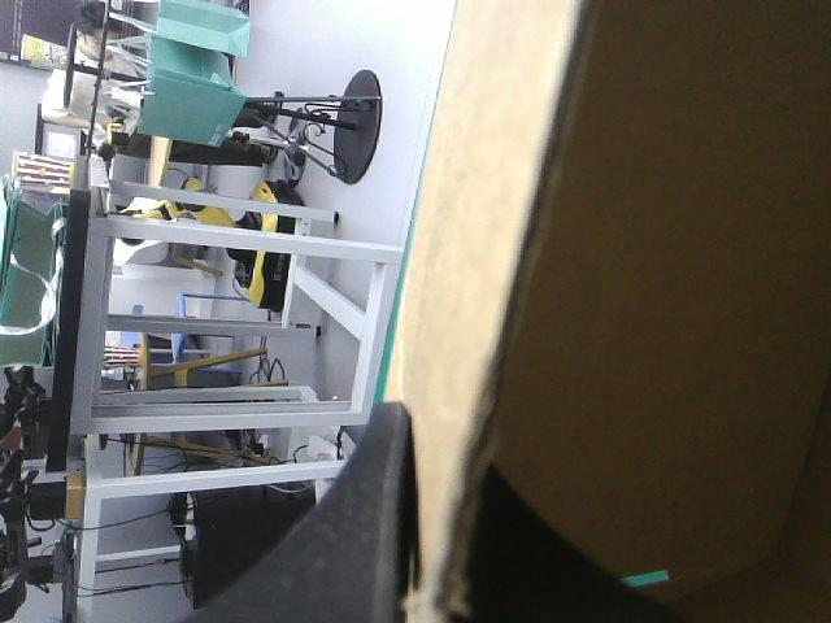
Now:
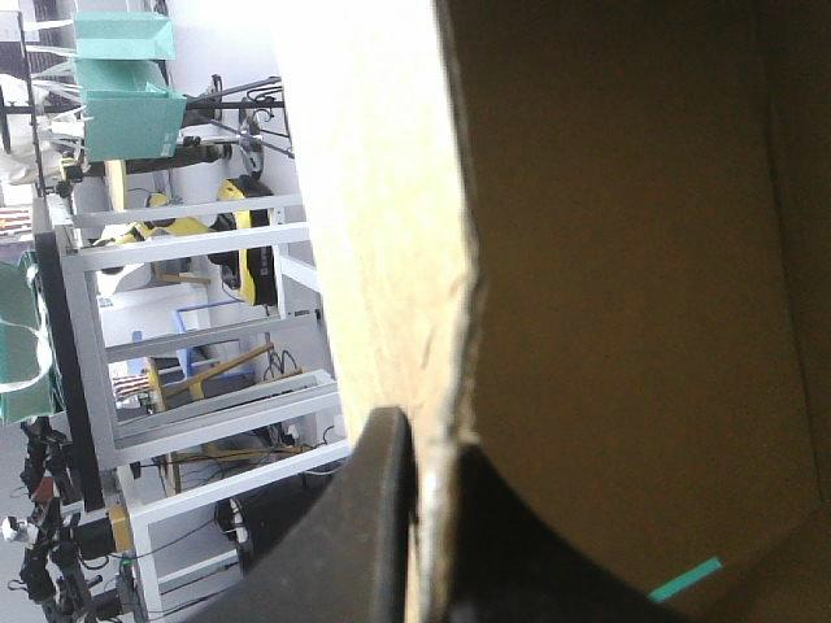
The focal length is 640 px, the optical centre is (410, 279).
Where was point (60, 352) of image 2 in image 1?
[64, 308]
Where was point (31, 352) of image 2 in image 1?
[37, 301]
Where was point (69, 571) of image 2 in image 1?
[13, 526]
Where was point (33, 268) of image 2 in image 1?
[60, 221]
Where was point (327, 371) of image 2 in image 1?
[314, 389]
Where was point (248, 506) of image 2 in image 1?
[203, 505]
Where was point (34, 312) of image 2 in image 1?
[50, 263]
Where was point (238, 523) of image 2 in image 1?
[189, 520]
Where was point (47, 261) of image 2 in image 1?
[76, 218]
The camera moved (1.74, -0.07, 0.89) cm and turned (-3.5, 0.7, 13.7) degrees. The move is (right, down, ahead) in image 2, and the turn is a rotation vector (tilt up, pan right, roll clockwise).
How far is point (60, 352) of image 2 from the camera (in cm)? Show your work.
In image 1: (64, 308)
Lens distortion: small
Corrected for the turn = (64, 308) rotated by (3.5, -0.7, -13.7) degrees = (68, 351)
Disparity in x = 68 - 60 = 8 px, too small to triangulate
Depth ≈ 188.7 cm
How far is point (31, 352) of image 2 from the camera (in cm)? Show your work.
In image 1: (37, 301)
Lens distortion: small
Corrected for the turn = (37, 301) rotated by (3.5, -0.7, -13.7) degrees = (39, 351)
Disparity in x = 39 - 31 = 8 px, too small to triangulate
Depth ≈ 193.5 cm
